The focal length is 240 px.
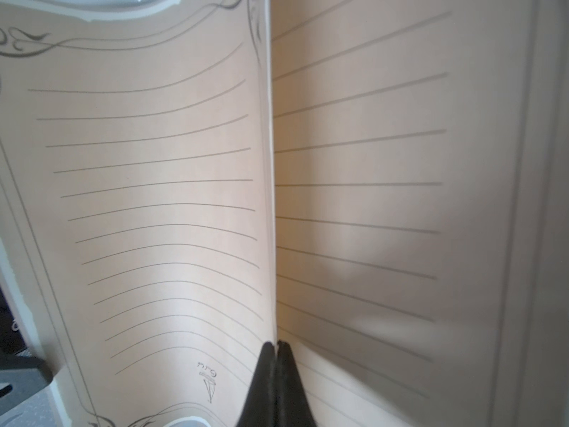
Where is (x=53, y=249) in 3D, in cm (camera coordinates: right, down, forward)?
(-12.6, 1.8, 12.5)

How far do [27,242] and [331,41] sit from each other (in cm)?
16.7

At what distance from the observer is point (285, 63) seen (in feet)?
0.261

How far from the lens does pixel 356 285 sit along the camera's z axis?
0.083 m

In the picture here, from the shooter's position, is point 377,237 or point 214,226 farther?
point 214,226

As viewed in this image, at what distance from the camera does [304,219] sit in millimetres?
93

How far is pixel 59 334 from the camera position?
133 mm

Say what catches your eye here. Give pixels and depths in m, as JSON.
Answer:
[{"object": "top sheet", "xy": [161, 204], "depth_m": 0.136}]

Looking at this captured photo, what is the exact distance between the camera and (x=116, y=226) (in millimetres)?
135

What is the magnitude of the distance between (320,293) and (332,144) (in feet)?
0.176

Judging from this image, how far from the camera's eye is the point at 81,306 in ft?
0.443

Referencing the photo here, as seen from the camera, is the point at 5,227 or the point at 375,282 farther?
the point at 5,227

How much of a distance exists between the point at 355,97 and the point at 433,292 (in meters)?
0.055

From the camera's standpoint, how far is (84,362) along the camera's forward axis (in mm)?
142

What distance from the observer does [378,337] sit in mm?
82

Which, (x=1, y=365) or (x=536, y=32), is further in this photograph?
(x=1, y=365)

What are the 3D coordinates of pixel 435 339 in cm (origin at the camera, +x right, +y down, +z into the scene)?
(4.3, 3.4, 7.1)

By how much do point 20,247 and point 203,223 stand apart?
3.70 inches
